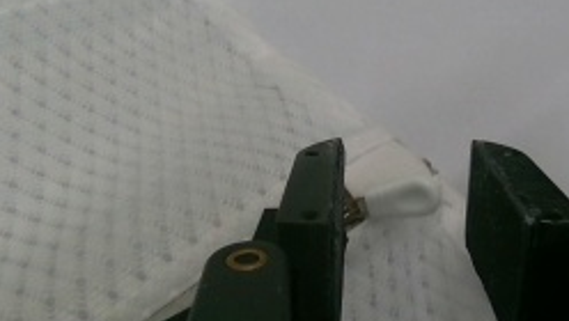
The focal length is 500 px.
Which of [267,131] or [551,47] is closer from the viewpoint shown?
[267,131]

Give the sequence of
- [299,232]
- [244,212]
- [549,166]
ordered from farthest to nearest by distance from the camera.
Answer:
[549,166]
[244,212]
[299,232]

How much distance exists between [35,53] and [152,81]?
0.035 meters

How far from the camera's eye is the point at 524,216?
0.246 feet

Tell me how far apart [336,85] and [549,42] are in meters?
0.132

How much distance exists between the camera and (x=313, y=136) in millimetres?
177

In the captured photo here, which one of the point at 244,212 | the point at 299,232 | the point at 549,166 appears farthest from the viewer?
the point at 549,166

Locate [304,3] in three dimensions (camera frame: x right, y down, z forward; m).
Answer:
(0.009, -0.066, 0.211)

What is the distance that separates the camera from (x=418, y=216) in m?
0.163

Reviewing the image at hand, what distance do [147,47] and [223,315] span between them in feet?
0.448

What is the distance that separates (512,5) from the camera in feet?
0.823

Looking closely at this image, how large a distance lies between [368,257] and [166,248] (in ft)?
0.202

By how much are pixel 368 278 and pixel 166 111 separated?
0.085 m

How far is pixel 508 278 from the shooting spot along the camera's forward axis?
8.2 cm

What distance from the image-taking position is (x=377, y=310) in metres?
0.146

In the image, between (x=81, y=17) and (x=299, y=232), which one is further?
(x=81, y=17)

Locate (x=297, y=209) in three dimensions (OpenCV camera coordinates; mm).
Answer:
(2, 8, 82)

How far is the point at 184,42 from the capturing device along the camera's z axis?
18.6 centimetres

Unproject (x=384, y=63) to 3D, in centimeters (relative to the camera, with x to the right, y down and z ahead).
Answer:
(4.2, -4.1, 20.6)

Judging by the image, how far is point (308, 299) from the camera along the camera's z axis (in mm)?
79

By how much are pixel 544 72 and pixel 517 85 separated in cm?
2.4

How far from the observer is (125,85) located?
17.2 centimetres

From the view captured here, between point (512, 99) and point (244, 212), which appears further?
point (512, 99)
